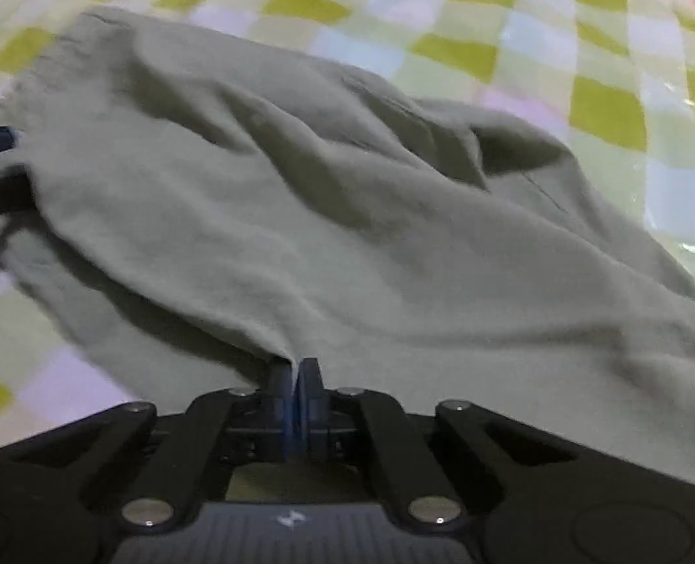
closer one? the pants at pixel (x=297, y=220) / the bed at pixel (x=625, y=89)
The pants is nearer.

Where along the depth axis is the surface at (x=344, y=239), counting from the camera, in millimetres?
It's about 200mm away.

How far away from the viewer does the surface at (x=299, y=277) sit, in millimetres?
Close to 182mm.

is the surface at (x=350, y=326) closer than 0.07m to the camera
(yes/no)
No

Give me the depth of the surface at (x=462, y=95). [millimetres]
259mm from the camera.

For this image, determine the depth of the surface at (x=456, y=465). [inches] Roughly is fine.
3in or so.

